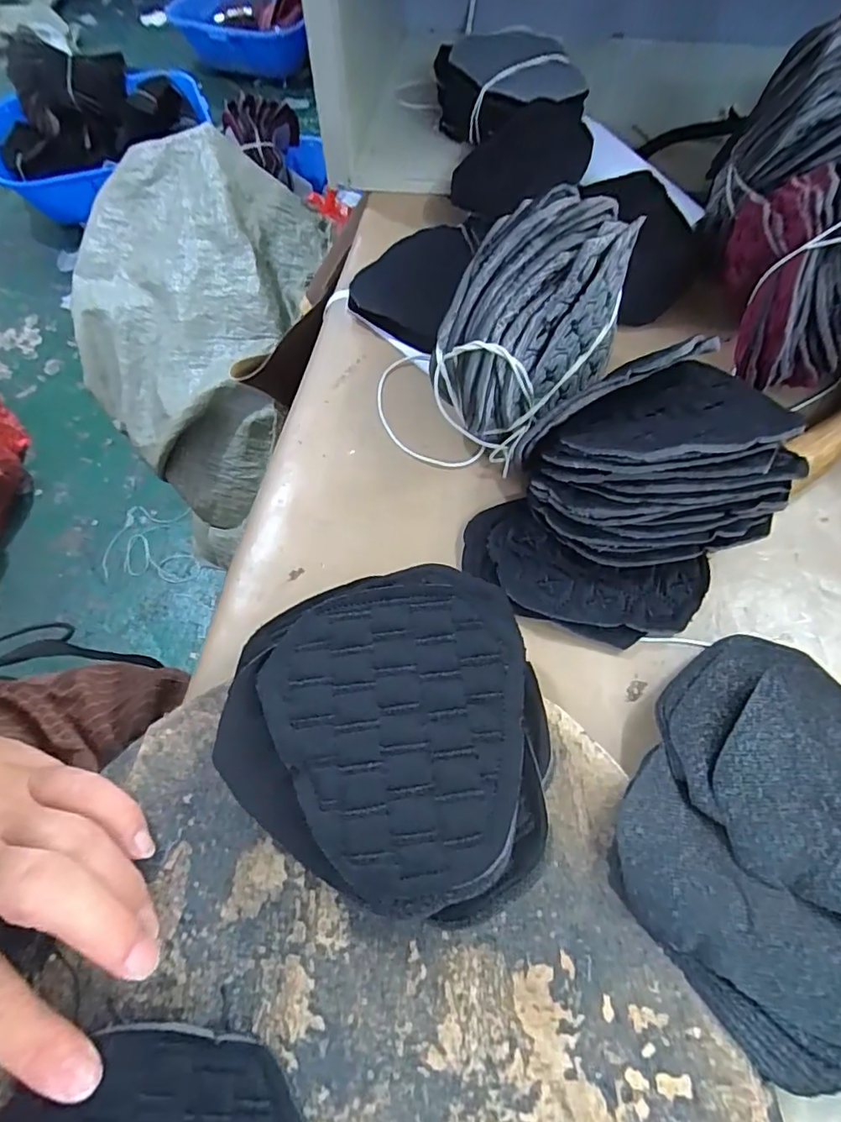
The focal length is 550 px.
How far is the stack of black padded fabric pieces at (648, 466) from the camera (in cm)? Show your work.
Edge pixels: (522, 464), (807, 464)
Actual span ~ 13.9 cm
Apparent span = 807 - 522 = 285 px
Distance from the camera = focal length * actual span / apparent span = 550 * 13.9 / 285 = 26.8 cm
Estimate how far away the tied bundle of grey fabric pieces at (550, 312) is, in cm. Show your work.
Edge pixels: (610, 198), (482, 451)
Actual span ~ 14.9 cm
Apparent span = sqrt((610 - 482)**2 + (451 - 198)**2) = 284 px
Distance from the camera = focal length * actual span / apparent span = 550 * 14.9 / 284 = 28.9 cm
